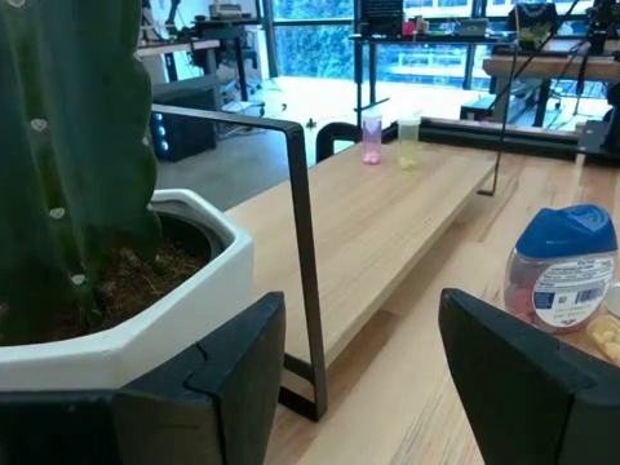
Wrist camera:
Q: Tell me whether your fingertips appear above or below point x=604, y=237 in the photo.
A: In the photo, the fingertips are below point x=604, y=237.
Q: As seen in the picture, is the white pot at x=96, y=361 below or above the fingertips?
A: In the picture, the white pot at x=96, y=361 is below the fingertips.
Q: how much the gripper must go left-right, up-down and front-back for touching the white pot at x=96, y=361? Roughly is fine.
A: Move 3 inches to the left, 1 inch down and 0 inches forward.
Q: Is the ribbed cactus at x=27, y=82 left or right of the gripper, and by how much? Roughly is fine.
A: Best guess: 4 inches to the left.
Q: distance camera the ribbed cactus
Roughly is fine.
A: Around 4 inches.
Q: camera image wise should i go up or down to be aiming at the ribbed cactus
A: Looks like up.
